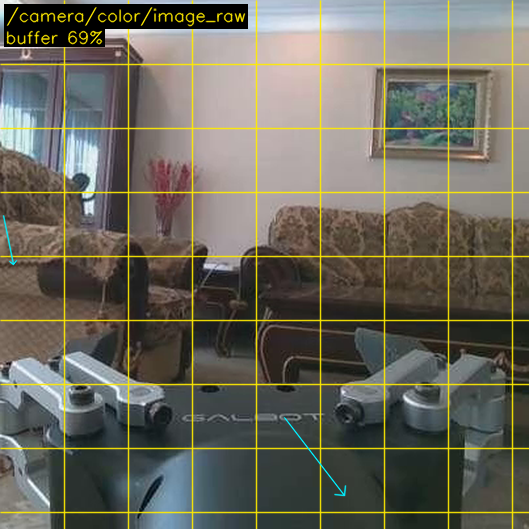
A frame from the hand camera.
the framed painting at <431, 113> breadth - 77cm
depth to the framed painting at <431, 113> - 358cm
